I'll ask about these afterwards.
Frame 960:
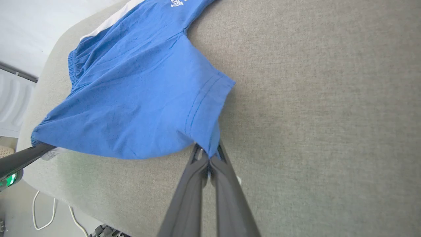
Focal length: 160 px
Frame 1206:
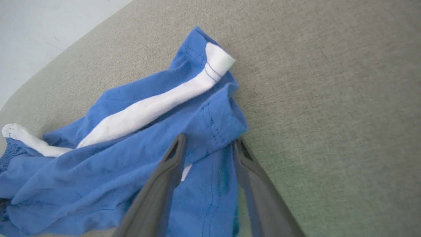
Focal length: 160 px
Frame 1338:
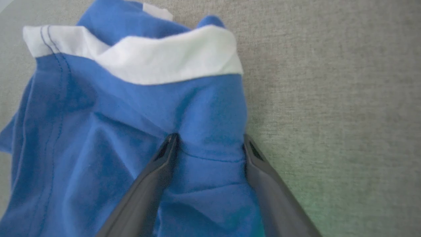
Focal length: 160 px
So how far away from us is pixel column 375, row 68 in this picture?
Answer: Somewhere near 0.09 m.
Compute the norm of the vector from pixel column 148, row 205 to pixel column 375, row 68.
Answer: I get 0.14 m.
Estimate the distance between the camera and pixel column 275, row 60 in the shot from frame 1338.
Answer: It's about 0.10 m away.
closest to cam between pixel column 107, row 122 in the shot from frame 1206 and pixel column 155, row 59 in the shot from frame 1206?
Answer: It's pixel column 107, row 122 in the shot from frame 1206.
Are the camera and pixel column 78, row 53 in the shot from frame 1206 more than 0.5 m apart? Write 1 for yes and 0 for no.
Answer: 0
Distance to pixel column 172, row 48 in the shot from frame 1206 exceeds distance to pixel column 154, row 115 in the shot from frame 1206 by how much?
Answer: About 0.05 m further away.
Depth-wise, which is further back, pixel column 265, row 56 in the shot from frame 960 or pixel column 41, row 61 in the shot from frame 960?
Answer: Pixel column 41, row 61 in the shot from frame 960 is more distant.
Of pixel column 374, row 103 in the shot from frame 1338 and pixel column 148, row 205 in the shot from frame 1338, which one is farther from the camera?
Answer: Pixel column 374, row 103 in the shot from frame 1338 sits farther back.
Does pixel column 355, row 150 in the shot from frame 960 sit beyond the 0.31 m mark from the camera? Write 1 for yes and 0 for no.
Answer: 0
